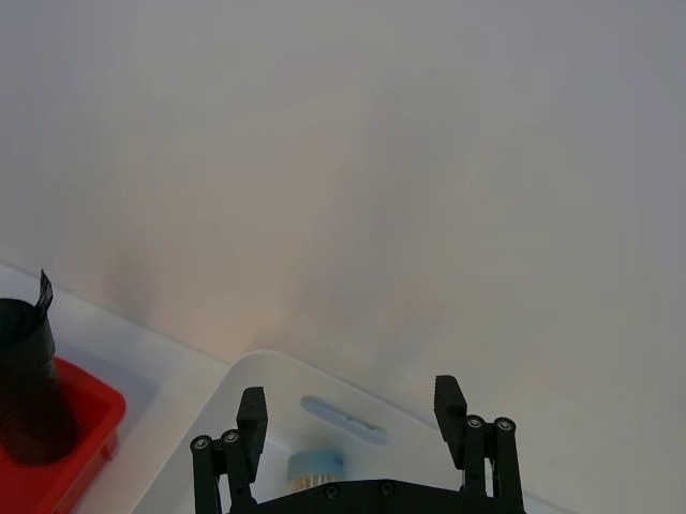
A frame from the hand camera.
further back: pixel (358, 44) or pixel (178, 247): pixel (178, 247)
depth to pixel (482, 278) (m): 0.27
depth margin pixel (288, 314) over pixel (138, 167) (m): 0.06
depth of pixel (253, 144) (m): 0.25
